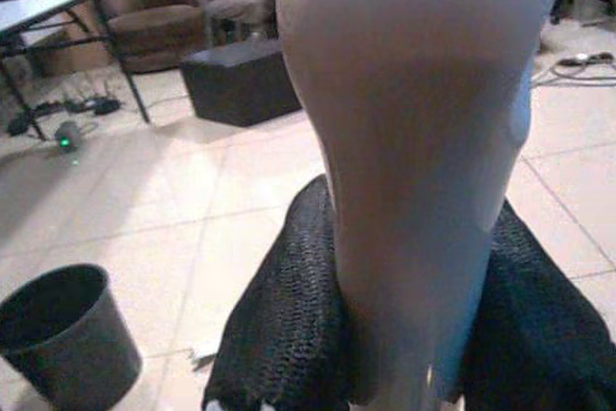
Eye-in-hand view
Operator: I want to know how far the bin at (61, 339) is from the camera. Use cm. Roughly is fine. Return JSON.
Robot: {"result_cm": 87}
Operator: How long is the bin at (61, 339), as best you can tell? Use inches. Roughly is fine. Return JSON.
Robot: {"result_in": 12}
